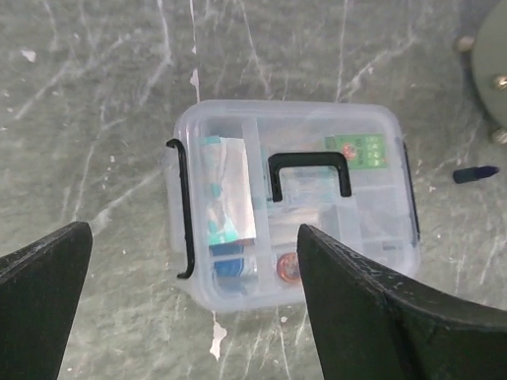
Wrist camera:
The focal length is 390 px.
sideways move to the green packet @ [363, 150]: right: 13.9 cm
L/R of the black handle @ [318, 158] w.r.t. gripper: right
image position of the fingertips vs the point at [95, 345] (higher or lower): higher
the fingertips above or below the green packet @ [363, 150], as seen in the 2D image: below
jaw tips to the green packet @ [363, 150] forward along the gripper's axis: 17.3 cm
